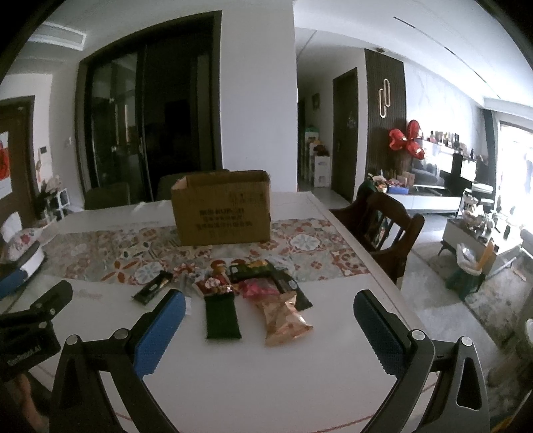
Question: Find the distance between the black bar and the camera. I need it in mm. Leave out the unit.
Answer: 334

Question: For the open box, is its width over 500 mm? (yes/no)
Answer: no

Question: Next, the distance between the open box at (x=223, y=208) and the black bar at (x=153, y=286). I need it in mm. Leave out the unit.
Answer: 227

Question: Is the patterned runner farther from the camera than the snacks, or is it the other way around?
Answer: patterned runner

Question: what is distance of the open box to the camera
I need it in mm. Leave out the unit.
Answer: 452

